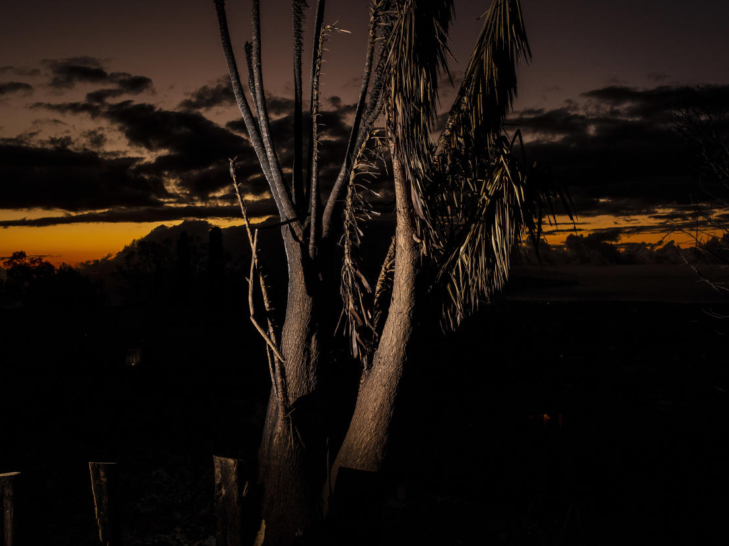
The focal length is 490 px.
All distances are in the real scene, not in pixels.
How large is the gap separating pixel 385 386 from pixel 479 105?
3.02 m

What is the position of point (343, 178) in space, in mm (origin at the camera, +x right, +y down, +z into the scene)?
(-257, -1133, 5881)

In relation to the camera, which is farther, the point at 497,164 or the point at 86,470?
the point at 86,470

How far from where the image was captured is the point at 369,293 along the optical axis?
581cm

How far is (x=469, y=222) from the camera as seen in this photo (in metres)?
4.85

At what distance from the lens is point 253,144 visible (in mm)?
6334

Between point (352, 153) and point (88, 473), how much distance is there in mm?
6377

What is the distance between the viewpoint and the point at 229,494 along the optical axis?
3.49 metres

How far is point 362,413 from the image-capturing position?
17.3 ft

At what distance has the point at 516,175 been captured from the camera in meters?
4.45

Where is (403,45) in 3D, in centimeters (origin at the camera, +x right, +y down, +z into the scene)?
(35, -206, 445)

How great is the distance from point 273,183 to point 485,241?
289 centimetres

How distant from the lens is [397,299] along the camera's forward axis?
202 inches

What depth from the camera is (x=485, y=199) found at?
4.67m

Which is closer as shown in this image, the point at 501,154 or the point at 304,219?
the point at 501,154

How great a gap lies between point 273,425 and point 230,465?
8.49ft

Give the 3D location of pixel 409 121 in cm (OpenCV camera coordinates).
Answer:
(41, -139, 449)

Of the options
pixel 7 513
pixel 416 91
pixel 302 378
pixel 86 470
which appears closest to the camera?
pixel 7 513

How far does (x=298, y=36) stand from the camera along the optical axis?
6.37 meters

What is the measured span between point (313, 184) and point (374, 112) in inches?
44.1

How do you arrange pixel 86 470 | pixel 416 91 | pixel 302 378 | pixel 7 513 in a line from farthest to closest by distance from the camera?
1. pixel 86 470
2. pixel 302 378
3. pixel 416 91
4. pixel 7 513

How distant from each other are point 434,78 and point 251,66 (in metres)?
3.21
